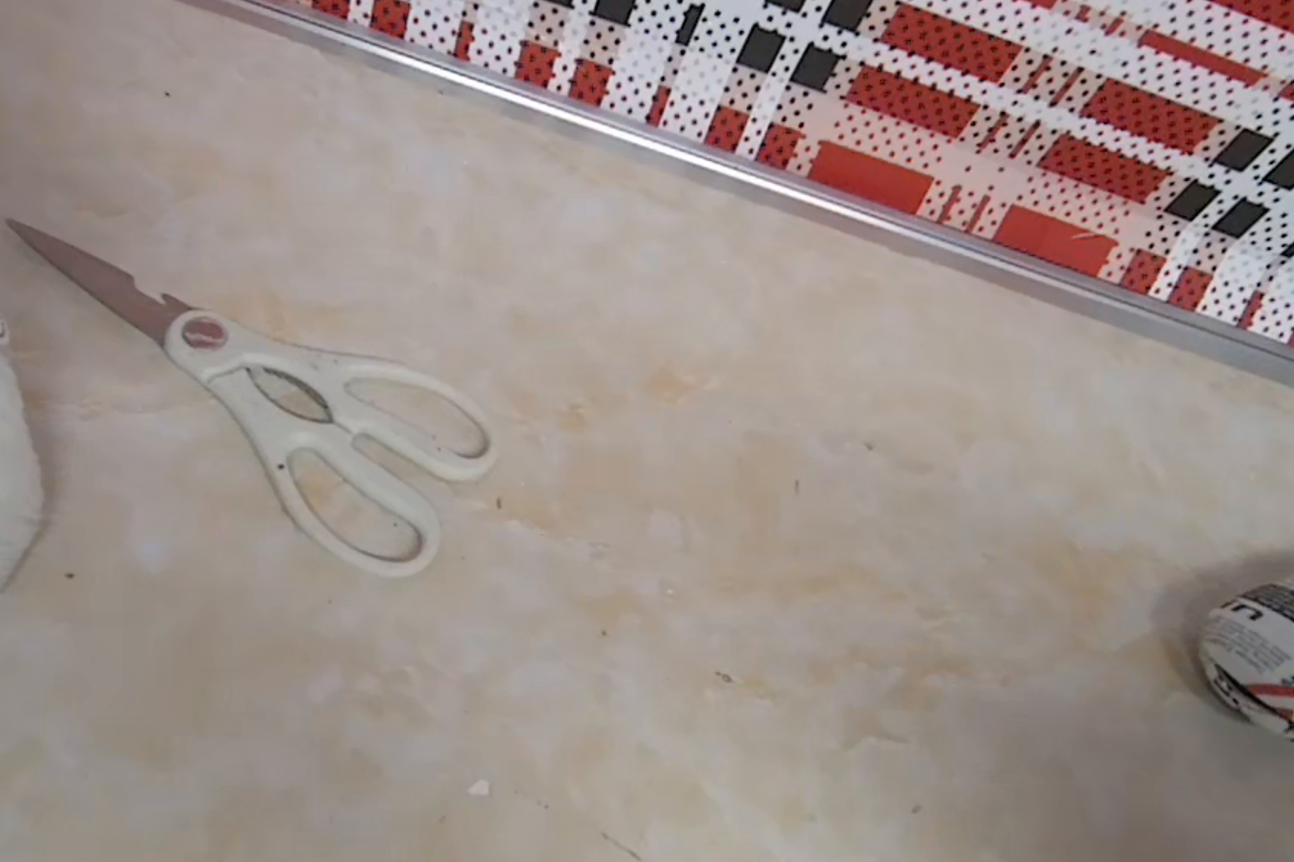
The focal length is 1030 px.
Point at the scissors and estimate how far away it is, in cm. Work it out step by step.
Location: (289, 396)
Edge pixels: (11, 222), (376, 460)
Apparent size = sqrt((376 - 11)**2 + (460 - 222)**2) = 436 px
True size ~ 16.1 cm
Distance from the camera = focal length * true size / apparent size = 1030 * 16.1 / 436 = 38.0 cm
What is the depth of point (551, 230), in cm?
46.3
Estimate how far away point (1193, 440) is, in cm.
50.7
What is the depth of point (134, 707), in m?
0.307
